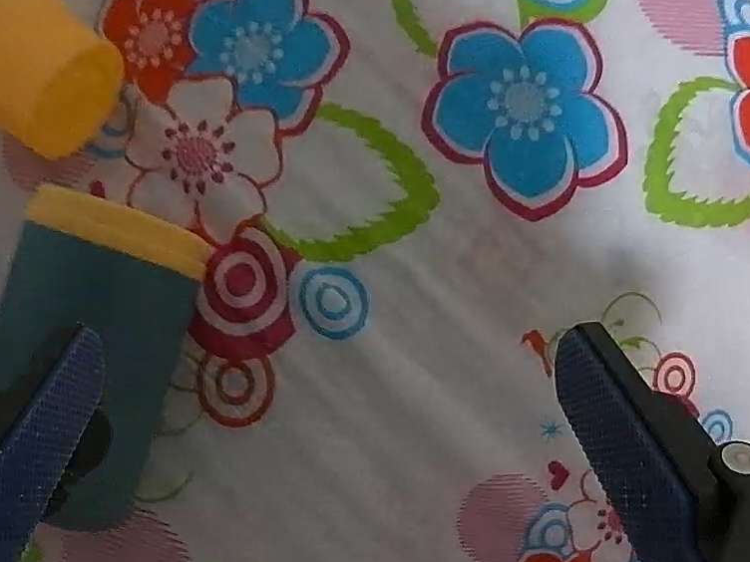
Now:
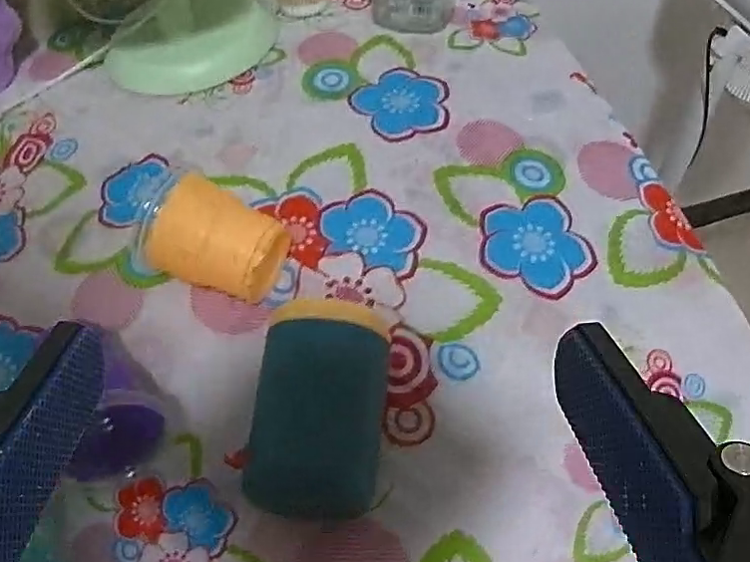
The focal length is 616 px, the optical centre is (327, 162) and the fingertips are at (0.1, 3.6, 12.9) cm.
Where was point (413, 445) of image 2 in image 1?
[233, 426]
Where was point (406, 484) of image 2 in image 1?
[210, 482]
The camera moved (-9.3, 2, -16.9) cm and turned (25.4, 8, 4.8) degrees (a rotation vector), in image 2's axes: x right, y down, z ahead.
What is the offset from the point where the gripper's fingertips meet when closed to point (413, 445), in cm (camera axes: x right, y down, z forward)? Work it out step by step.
Match in image 1: (233, 426)
Lens distortion: large, but it mostly cancels out here
Without the rotation = (233, 426) rotated by (-25.4, -8, -4.8) degrees = (131, 899)
Disparity in y = 899 - 445 = 454 px
Pixels from centre = 899 - 162 = 737 px
Depth = (focal length × move down - pixels from centre × move ahead) / disparity = (616 × 2 - 737 × (-16.9)) / 454 = (1232 - (-12455.3)) / 454 = 13687.3 / 454 = 30.1 cm
Right of the camera ≈ 4.6 cm
Down from the camera ≈ 15.1 cm
From the fingertips = (right, down, depth) - fingertips = (4.6, 15.1, 30.1) - (0.1, 3.6, 12.9) = (4.5, 11.5, 17.2) cm
Between the fingers? no
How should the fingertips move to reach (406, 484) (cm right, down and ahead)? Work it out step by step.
Match in image 1: (210, 482)
Lens distortion: large, but it mostly cancels out here
Without the rotation = (210, 482) rotated by (-25.4, -8, -4.8) degrees = (92, 1029)
Disparity in y = 1029 - 484 = 545 px
Pixels from centre = 1029 - 162 = 867 px
Depth = (focal length × move down - pixels from centre × move ahead) / disparity = (616 × 2 - 867 × (-16.9)) / 545 = (1232 - (-14652.3)) / 545 = 15884.3 / 545 = 29.1 cm
Right of the camera ≈ 4.2 cm
Down from the camera ≈ 17.0 cm
From the fingertips = (right, down, depth) - fingertips = (4.2, 17.0, 29.1) - (0.1, 3.6, 12.9) = (4.1, 13.4, 16.2) cm
Between the fingers? no
